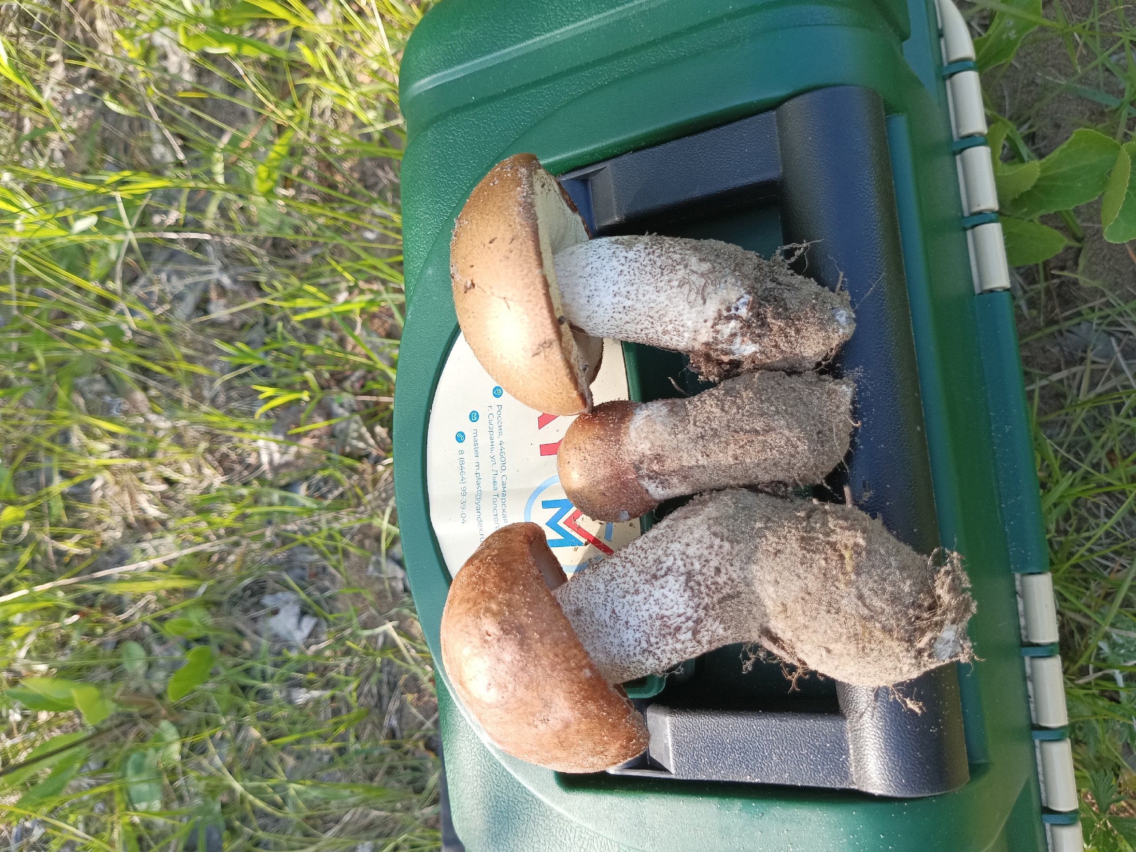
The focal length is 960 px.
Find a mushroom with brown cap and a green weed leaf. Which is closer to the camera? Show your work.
Mushroom with brown cap: at (688, 616), depth ≈ 23.1 cm
Green weed leaf: at (1068, 175), depth ≈ 30.4 cm
Compare the depths: 23.1 < 30.4
Closer: mushroom with brown cap
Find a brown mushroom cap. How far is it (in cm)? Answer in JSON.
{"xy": [520, 287], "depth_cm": 21.6}
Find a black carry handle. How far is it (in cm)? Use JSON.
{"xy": [889, 439], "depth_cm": 23.2}
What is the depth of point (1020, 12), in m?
0.308
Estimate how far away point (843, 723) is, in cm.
23.2
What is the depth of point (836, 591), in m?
0.214
